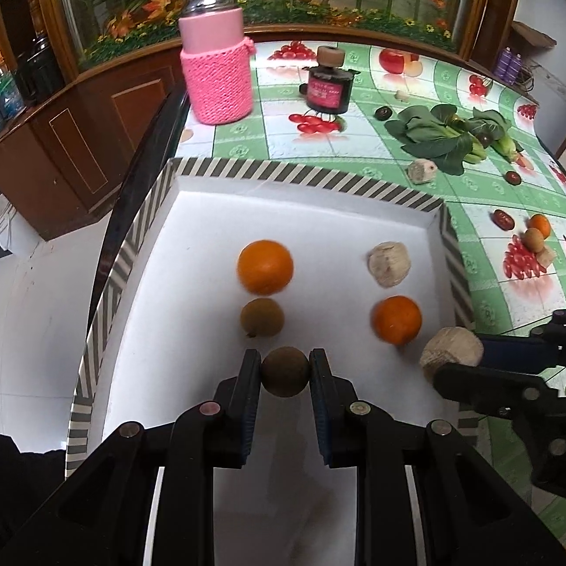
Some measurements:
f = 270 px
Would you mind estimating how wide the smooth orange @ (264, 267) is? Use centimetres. Around 3.3 centimetres, I'd say.
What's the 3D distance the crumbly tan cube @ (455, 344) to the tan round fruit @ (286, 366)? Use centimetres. Roughly 7.7 centimetres.
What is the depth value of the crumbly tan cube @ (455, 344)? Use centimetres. It's about 10.1 centimetres away.
